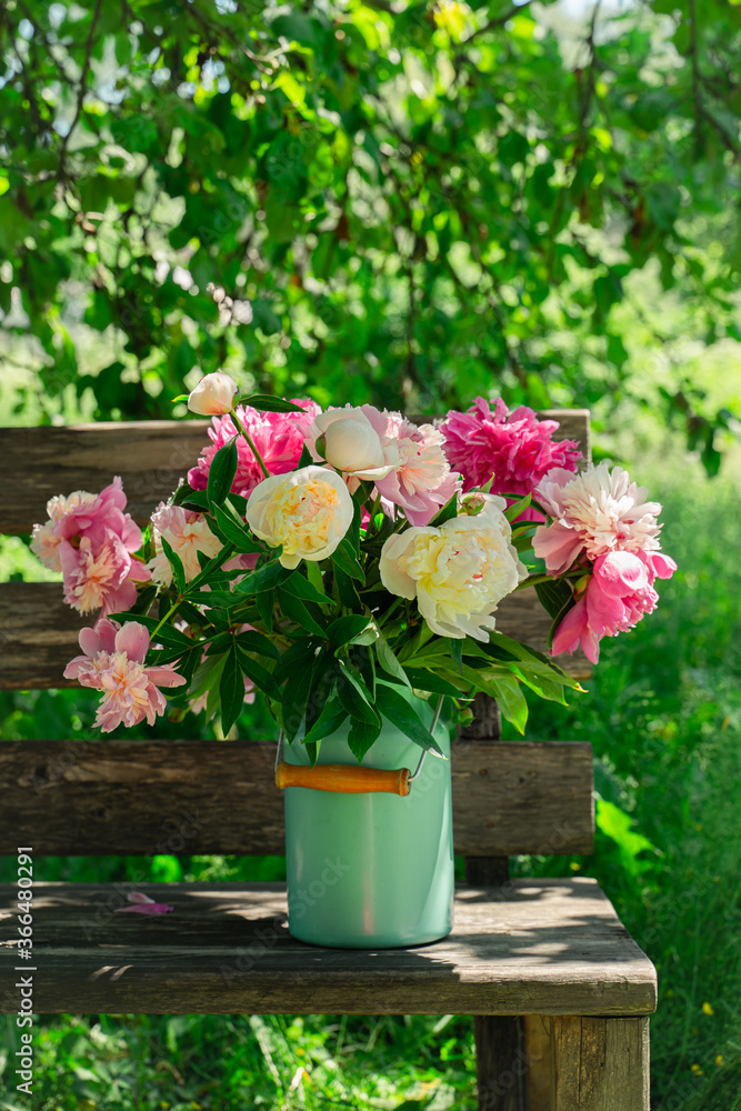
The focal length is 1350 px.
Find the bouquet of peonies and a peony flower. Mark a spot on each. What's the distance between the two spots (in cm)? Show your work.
Bouquet of peonies: pixel (352, 568), depth ≈ 107.9 cm
Peony flower: pixel (456, 570), depth ≈ 103.5 cm
Difference in the image plane ≈ 8.0 cm
Depth difference = 107.9 - 103.5 = 4.4 cm
Total distance = √(difference in the image plane² + depth difference²) = √(8.0² + 4.4²) = 9.1 cm
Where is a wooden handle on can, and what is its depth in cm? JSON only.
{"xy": [343, 778], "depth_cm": 116.7}
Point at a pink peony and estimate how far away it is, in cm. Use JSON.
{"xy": [92, 549], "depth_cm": 115.6}
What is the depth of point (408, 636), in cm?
116.6
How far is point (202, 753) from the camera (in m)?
1.58
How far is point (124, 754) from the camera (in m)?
1.58
